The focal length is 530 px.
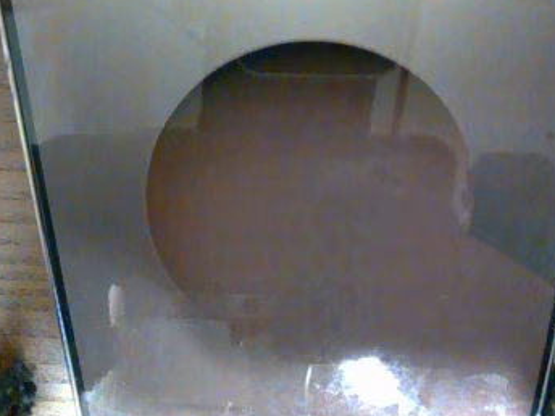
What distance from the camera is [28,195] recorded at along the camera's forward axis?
82mm

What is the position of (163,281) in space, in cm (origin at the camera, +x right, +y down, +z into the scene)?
(-1.7, 1.1, 7.8)

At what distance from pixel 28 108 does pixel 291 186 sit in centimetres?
3.7

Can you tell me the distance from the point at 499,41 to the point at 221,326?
0.056 metres

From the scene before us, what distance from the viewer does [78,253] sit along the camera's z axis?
3.00 inches

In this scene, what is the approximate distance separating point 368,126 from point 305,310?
2.9cm

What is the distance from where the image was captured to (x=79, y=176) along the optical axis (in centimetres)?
7.3

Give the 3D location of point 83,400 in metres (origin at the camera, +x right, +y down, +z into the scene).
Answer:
(-0.032, 0.032, 0.086)

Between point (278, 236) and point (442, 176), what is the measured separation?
0.025 meters

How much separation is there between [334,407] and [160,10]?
0.066 meters

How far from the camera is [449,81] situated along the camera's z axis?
0.069 meters

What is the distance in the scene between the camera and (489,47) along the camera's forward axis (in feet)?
0.222

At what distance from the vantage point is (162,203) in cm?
7.4

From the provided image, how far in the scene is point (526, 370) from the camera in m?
0.085

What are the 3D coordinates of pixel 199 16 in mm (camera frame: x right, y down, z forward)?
(-10, -24, 66)

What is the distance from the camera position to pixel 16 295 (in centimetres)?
8.9

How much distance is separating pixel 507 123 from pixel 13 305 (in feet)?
0.275

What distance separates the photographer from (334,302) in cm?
8.0
